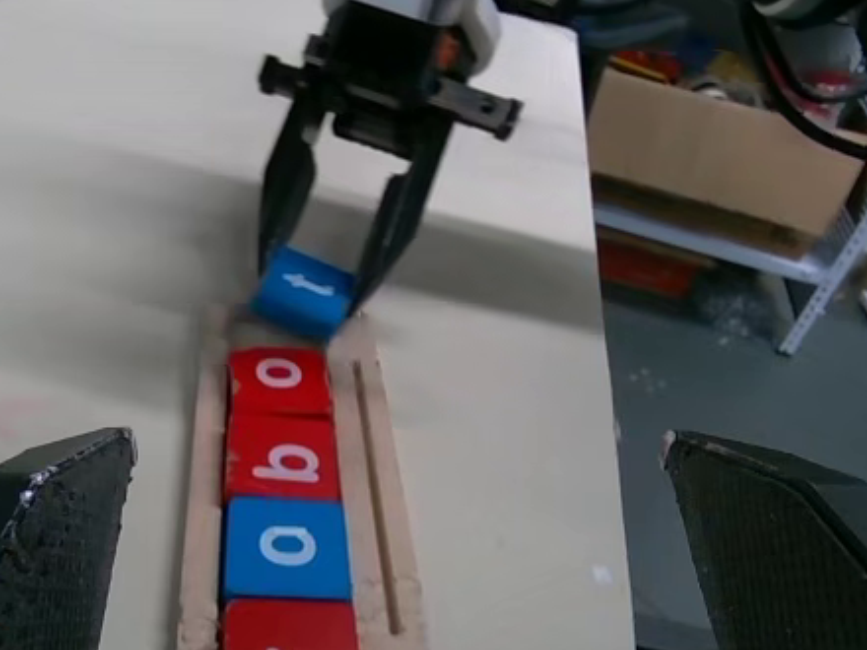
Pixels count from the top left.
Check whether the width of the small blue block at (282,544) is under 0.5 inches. no
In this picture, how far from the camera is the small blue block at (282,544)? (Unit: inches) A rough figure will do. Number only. 8
